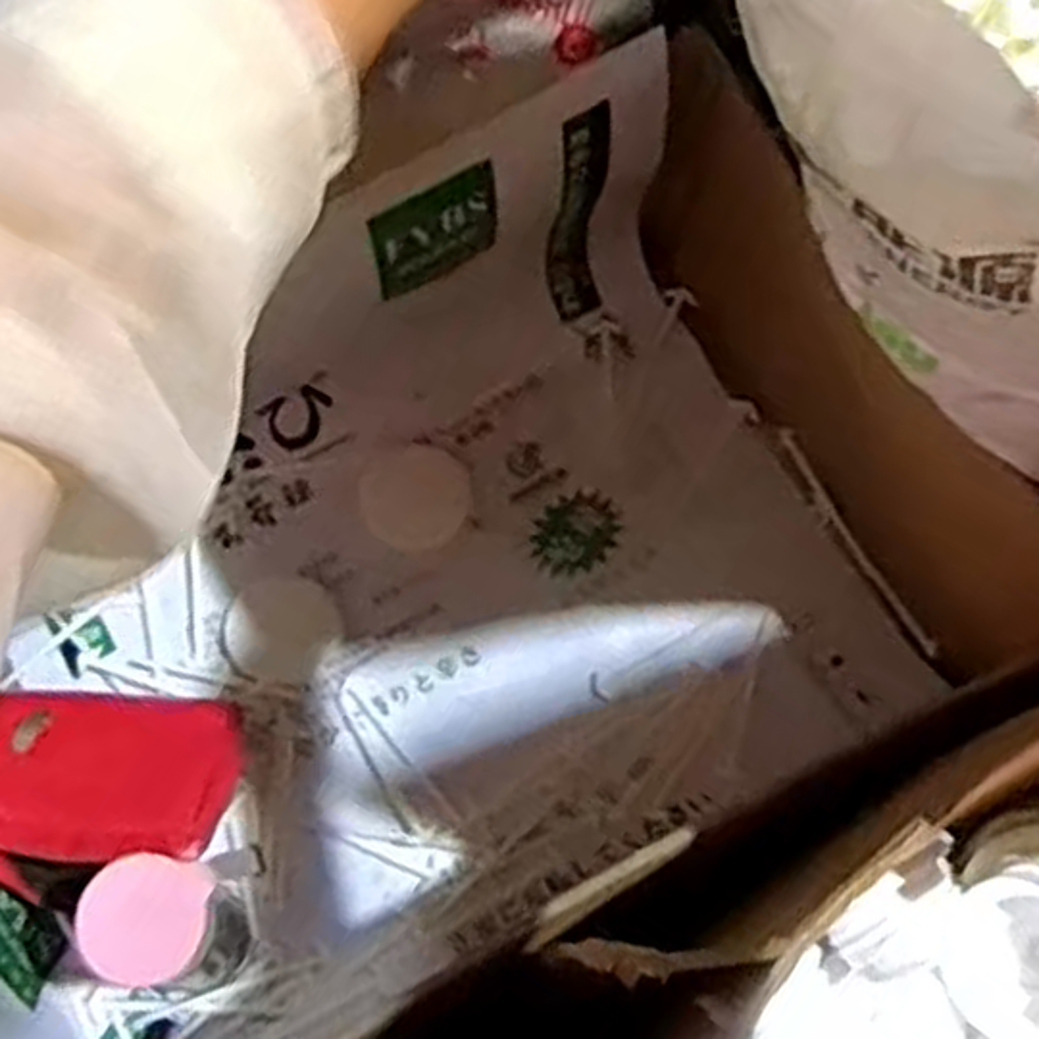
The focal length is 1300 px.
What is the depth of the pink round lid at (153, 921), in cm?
69.0
